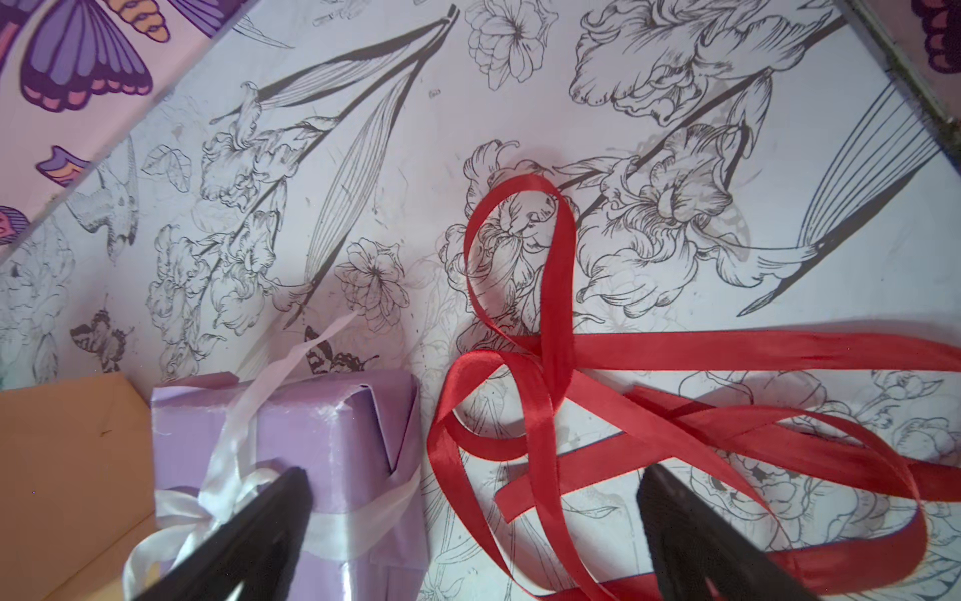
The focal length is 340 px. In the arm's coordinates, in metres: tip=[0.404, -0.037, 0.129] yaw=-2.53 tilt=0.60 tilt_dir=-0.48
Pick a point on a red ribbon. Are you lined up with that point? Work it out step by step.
Red ribbon: pixel (551, 365)
Going straight down, the gripper lands at: (525, 404)
Gap right in the picture ≈ 0.013 m
Gap up in the picture ≈ 0.019 m
Picture right, in the arm's axes = (cos(yaw), sin(yaw)) = (cos(-2.53), sin(-2.53)) = (-0.819, -0.574)
Picture up, in the arm's axes = (-sin(yaw), cos(yaw)) = (0.574, -0.819)
Move = gap right × picture right + gap up × picture up = 0.013 × (-0.819, -0.574) + 0.019 × (0.574, -0.819) = (0.000, -0.023) m
Target = tip + move = (0.404, -0.037) + (0.000, -0.023) = (0.404, -0.060) m
Length of the move = √(0.000² + (-0.023)²) = 0.023 m
Lined up (within 0.02 m)? 0.023 ≥ 0.02, so no
